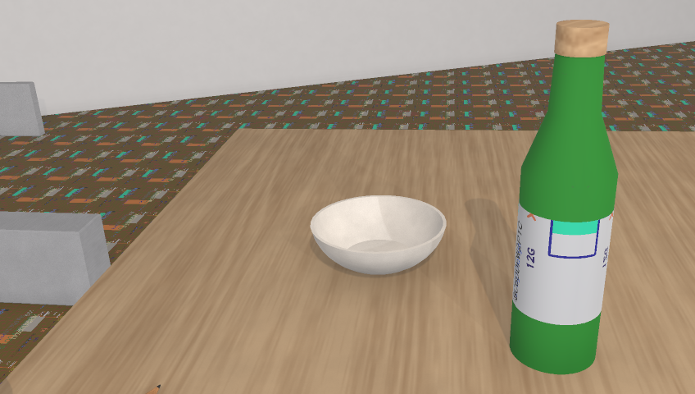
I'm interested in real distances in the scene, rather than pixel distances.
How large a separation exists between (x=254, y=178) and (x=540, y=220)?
463 millimetres

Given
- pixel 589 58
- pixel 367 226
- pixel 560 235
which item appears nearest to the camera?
pixel 589 58

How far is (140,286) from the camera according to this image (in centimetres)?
60.3

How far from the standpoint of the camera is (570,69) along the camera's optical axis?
40.7cm

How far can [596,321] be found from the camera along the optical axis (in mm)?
465

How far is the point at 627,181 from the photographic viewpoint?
78.1 cm

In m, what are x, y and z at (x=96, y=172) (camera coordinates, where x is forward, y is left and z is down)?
(2.687, 0.980, -0.094)

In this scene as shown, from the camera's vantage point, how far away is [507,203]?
0.737 metres

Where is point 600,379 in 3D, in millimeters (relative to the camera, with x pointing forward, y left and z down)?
(465, -171, 123)

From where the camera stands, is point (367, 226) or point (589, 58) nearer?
point (589, 58)

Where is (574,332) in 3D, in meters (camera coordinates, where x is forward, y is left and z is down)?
(0.458, -0.151, 0.090)

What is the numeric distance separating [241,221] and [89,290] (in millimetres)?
175

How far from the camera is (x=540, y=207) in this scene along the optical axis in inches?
17.05

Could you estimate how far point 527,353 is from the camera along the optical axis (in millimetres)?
477

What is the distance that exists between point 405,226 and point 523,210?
0.220m

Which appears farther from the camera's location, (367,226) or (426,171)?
(426,171)

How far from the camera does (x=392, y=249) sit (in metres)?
0.641

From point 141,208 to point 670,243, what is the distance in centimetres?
198.3

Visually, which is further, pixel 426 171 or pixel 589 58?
pixel 426 171

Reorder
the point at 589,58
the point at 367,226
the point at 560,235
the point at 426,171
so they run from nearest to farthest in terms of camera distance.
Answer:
1. the point at 589,58
2. the point at 560,235
3. the point at 367,226
4. the point at 426,171

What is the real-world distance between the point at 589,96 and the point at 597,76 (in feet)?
0.040

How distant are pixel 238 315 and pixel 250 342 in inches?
1.60

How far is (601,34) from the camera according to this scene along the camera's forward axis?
398 millimetres
